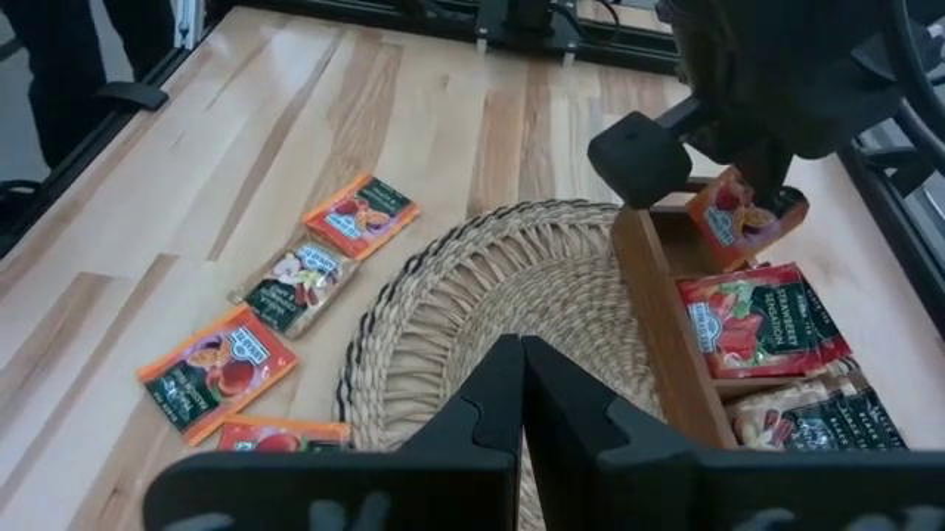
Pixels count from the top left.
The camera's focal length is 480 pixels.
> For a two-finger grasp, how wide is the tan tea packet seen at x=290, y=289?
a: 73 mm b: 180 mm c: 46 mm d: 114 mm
a
